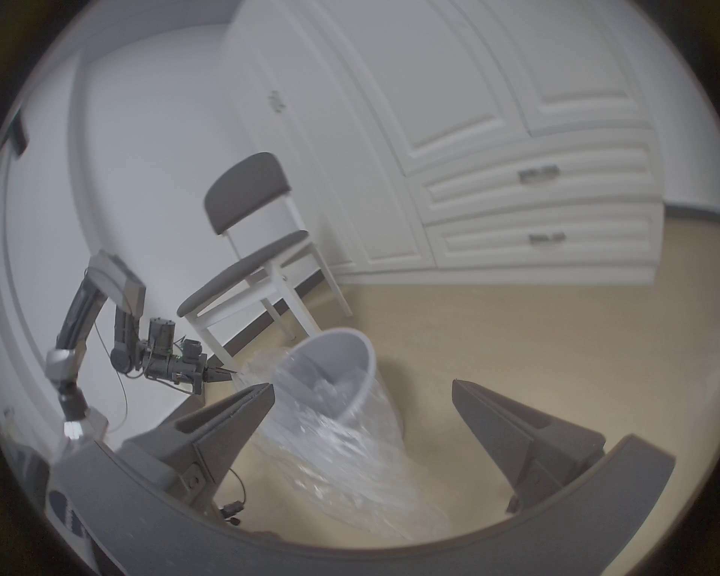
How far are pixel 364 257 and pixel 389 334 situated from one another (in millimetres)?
451

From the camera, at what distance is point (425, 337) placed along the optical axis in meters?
0.584

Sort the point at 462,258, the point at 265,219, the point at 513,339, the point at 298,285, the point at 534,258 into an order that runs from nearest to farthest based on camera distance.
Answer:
the point at 513,339
the point at 534,258
the point at 462,258
the point at 265,219
the point at 298,285

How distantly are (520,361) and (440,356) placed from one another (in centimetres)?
20.7

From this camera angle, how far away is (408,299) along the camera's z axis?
80.4 centimetres

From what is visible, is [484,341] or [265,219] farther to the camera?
[265,219]

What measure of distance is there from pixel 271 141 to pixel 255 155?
1.293ft

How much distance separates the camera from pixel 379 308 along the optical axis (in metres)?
0.848

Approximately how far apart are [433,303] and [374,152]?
59.2cm

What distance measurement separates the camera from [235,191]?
629mm

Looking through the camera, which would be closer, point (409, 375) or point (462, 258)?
point (409, 375)

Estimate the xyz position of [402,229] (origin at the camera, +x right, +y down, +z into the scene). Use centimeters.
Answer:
(16.8, -23.4, 73.5)

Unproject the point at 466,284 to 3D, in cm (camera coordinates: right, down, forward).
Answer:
(41.8, -1.8, 70.4)

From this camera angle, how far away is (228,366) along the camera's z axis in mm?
533

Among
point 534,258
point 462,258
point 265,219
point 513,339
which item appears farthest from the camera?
point 265,219

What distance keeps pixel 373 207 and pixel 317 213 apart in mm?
379

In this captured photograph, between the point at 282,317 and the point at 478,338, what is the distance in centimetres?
114.4

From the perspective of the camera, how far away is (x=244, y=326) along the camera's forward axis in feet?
3.819

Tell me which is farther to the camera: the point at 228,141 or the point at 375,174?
the point at 228,141

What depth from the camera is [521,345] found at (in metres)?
0.392

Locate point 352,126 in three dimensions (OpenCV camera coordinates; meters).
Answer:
(-0.027, -0.582, 0.572)

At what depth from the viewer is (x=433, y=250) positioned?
706 mm

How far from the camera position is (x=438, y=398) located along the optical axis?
0.397 metres
